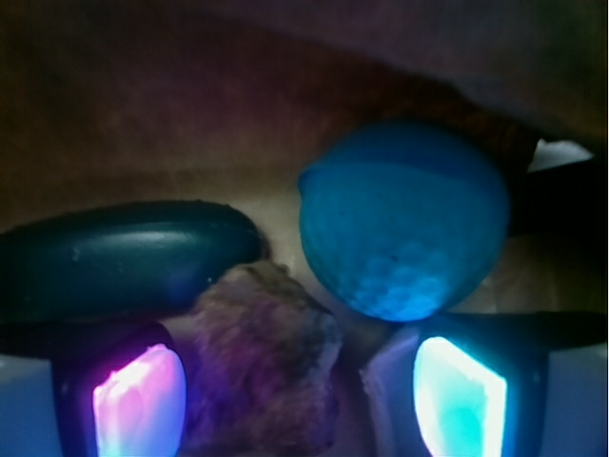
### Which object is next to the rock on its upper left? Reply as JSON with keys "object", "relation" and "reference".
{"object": "dark green elongated object", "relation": "next to", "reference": "rock"}

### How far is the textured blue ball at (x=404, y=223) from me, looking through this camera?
Close to 2.0 inches.

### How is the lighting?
The scene is dim, with bright pink and cyan glows near the bottom.

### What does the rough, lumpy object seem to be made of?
It seems to be made of stone.

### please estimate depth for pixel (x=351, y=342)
Pixel (x=351, y=342) sits about 3.1 inches away.

